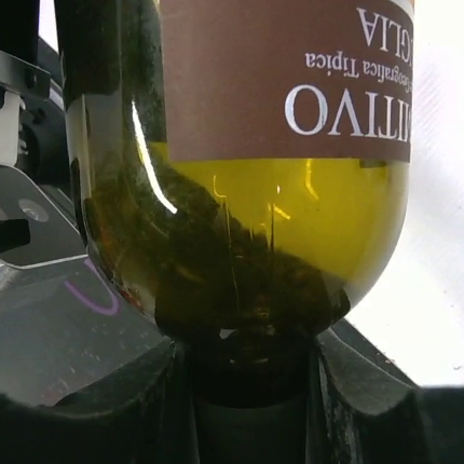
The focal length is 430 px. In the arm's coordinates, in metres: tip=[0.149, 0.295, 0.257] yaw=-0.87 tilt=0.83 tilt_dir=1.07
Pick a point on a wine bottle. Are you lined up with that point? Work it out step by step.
Wine bottle: at (239, 125)
Where the gripper would land if lowered straight down: (367, 249)
Gap right in the image ≈ 0.023 m (measured in the arm's xy plane; from this camera angle, the point appears left of the landing spot)
Gap up in the image ≈ 0.052 m
Image right, in the arm's axes = (cos(yaw), sin(yaw)) = (cos(-0.87), sin(-0.87)) = (0.645, -0.764)
Image up, in the arm's axes = (-sin(yaw), cos(yaw)) = (0.764, 0.645)
Move = gap right * image right + gap up * image up = 0.023 * (0.645, -0.764) + 0.052 * (0.764, 0.645) = (0.055, 0.016) m
Goal = tip + move = (0.149, 0.295) + (0.055, 0.016) = (0.204, 0.311) m
Length of the move = sqrt(0.055^2 + 0.016^2) = 0.057 m
Lined up (within 0.02 m)? 0.057 >= 0.02, so no
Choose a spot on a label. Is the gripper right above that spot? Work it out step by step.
Label: at (272, 76)
Where the gripper would land if lowered straight down: (367, 249)
Gap right in the image ≈ 0.030 m (measured in the arm's xy plane; from this camera angle, the point appears left of the landing spot)
Gap up in the image ≈ 0.061 m
Image right, in the arm's axes = (cos(yaw), sin(yaw)) = (cos(-0.87), sin(-0.87)) = (0.645, -0.764)
Image up, in the arm's axes = (-sin(yaw), cos(yaw)) = (0.764, 0.645)
Move = gap right * image right + gap up * image up = 0.030 * (0.645, -0.764) + 0.061 * (0.764, 0.645) = (0.066, 0.016) m
Goal = tip + move = (0.149, 0.295) + (0.066, 0.016) = (0.215, 0.311) m
Length of the move = sqrt(0.066^2 + 0.016^2) = 0.068 m
Lined up (within 0.02 m)? 0.068 >= 0.02, so no
